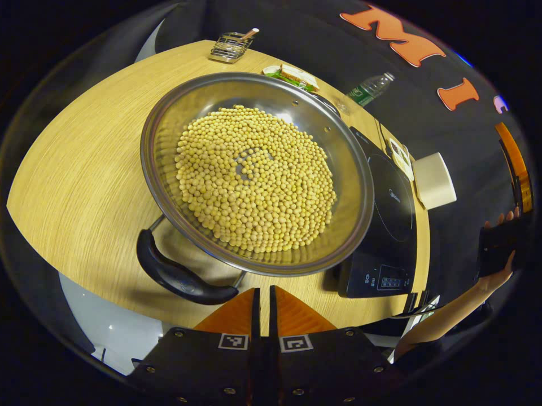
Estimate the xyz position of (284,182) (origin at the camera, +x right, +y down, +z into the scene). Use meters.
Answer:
(0.016, -0.027, 0.213)

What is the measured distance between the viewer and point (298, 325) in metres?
0.077

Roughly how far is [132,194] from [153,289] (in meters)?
0.110

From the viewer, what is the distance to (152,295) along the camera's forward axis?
120mm

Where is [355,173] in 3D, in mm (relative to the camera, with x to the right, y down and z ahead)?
(118, -46, 226)

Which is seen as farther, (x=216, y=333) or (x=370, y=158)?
(x=370, y=158)

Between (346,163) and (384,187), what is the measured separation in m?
0.099

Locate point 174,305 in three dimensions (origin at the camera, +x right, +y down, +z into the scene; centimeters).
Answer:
(-9.1, 11.2, 12.5)

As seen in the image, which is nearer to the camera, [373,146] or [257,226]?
[257,226]

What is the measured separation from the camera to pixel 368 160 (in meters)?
0.265

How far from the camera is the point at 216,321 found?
0.251ft

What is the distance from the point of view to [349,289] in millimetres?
167

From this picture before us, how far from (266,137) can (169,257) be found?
0.662ft

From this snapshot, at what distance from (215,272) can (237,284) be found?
26 mm

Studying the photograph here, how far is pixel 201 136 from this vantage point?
0.186m

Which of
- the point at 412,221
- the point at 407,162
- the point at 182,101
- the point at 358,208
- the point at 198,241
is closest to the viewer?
the point at 198,241

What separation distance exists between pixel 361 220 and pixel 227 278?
0.540ft

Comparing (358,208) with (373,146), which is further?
(373,146)

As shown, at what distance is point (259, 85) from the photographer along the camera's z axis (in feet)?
0.658

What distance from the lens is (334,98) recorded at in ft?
1.368

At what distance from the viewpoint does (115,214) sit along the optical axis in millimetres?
128

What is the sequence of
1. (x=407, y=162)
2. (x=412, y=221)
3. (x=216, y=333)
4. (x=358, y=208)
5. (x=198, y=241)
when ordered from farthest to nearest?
(x=407, y=162)
(x=412, y=221)
(x=358, y=208)
(x=198, y=241)
(x=216, y=333)

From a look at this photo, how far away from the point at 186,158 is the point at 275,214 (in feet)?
0.388
